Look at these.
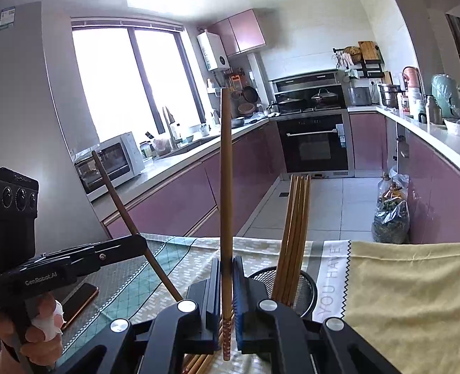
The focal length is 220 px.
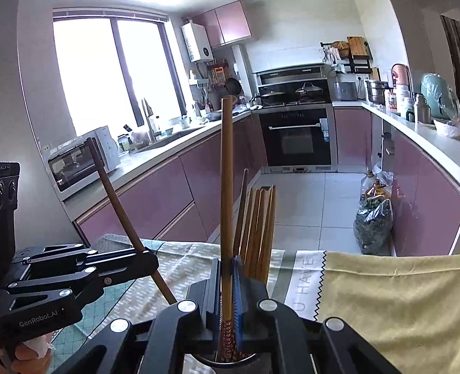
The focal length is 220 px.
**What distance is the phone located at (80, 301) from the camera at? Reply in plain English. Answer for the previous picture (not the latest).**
Depth: 0.36 m.

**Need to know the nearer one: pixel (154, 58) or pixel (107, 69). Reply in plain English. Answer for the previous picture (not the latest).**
It's pixel (107, 69).

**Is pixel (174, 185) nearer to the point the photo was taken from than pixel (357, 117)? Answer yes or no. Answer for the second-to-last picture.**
Yes.

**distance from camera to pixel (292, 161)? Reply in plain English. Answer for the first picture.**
I'd say 2.45 m.

